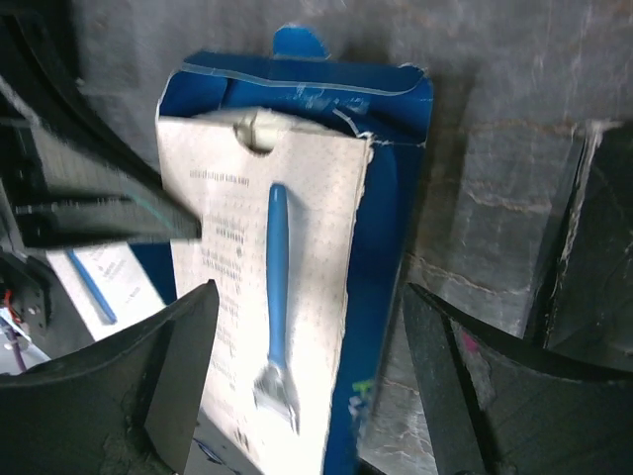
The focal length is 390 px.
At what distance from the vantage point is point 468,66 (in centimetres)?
15.9

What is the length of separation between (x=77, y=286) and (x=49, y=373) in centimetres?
28.9

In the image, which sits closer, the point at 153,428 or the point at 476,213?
the point at 153,428

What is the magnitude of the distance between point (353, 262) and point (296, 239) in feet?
0.095

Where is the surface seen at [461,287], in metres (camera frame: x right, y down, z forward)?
(0.069, 0.023, 0.183)

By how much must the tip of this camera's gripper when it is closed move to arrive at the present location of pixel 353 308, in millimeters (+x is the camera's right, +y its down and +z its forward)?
(18, 8, 11)

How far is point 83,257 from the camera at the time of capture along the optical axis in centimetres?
30.0

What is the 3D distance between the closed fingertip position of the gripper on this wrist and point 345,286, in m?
0.016

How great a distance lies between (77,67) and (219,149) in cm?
20.2

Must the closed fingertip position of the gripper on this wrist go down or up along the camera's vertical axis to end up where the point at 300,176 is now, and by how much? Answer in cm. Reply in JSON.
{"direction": "up", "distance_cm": 4.6}

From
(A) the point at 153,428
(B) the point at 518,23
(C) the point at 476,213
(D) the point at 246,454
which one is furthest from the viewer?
(D) the point at 246,454

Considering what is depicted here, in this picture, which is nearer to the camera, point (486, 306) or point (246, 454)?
point (486, 306)

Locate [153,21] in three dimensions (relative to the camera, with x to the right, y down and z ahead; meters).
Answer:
(-0.103, -0.139, 0.244)

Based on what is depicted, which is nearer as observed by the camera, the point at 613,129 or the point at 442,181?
the point at 613,129

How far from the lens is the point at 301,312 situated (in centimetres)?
17.3

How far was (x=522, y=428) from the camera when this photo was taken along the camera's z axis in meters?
0.065

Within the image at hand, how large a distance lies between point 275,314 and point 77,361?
4.17 inches

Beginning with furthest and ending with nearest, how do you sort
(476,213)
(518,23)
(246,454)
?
1. (246,454)
2. (476,213)
3. (518,23)

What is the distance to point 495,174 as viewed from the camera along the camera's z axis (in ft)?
0.537

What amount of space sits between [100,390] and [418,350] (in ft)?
0.310

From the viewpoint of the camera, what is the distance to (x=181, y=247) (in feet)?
0.724

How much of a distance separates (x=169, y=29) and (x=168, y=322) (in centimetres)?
21.2

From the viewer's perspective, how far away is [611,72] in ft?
0.447

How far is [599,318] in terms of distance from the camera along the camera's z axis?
0.111 m

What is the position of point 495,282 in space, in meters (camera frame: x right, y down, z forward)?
(0.081, 0.020, 0.174)

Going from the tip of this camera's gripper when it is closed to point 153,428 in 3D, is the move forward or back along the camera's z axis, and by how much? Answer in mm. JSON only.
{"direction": "back", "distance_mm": 60}

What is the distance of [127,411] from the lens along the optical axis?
7.6 centimetres
